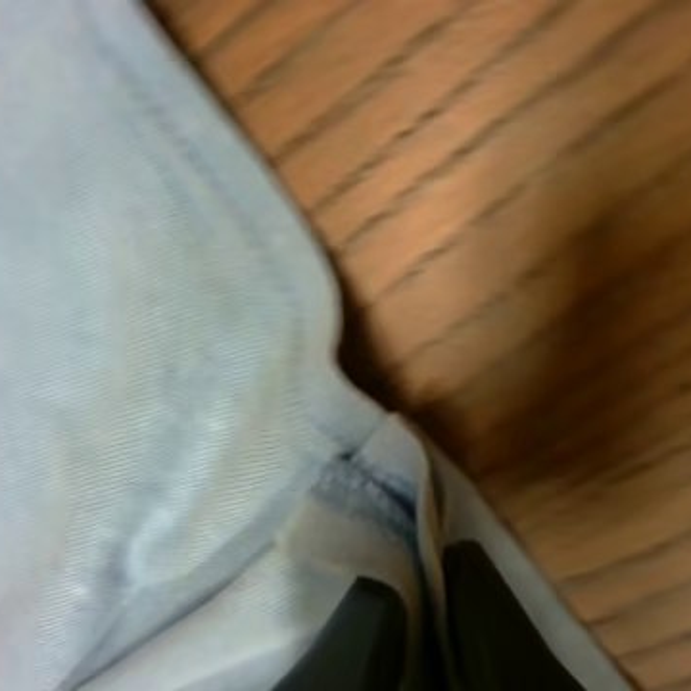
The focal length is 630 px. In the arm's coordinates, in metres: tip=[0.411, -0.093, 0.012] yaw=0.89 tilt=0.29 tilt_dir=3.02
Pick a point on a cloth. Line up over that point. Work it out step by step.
Cloth: pixel (119, 480)
Spot straight below the gripper: (439, 531)
Gap right in the picture ≈ -0.066 m
Gap up in the picture ≈ 0.002 m
Picture right, in the arm's axes = (cos(yaw), sin(yaw)) = (cos(0.89), sin(0.89)) = (0.629, 0.777)
Picture up, in the arm's axes = (-sin(yaw), cos(yaw)) = (-0.777, 0.629)
Move = gap right * picture right + gap up * picture up = -0.066 * (0.629, 0.777) + 0.002 * (-0.777, 0.629) = (-0.043, -0.050) m
Target = tip + move = (0.411, -0.093) + (-0.043, -0.050) = (0.368, -0.143) m
Distance to move = sqrt((-0.043)^2 + (-0.050)^2) = 0.066 m
Already lined up (within 0.02 m)? 0.066 >= 0.02, so no
